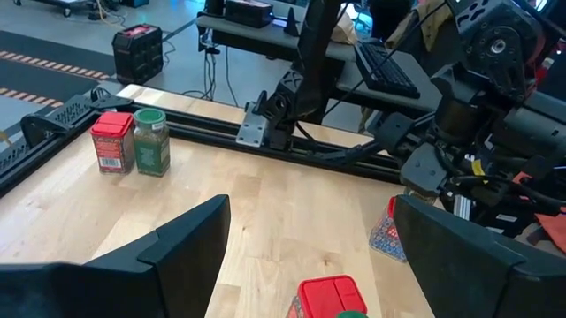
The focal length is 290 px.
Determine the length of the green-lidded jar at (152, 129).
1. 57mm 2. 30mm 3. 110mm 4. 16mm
3
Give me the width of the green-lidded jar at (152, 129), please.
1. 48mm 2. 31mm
1
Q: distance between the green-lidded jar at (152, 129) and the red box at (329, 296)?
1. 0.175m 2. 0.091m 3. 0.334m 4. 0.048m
3
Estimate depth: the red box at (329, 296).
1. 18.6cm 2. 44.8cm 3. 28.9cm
3
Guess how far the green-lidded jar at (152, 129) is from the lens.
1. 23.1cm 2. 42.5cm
2
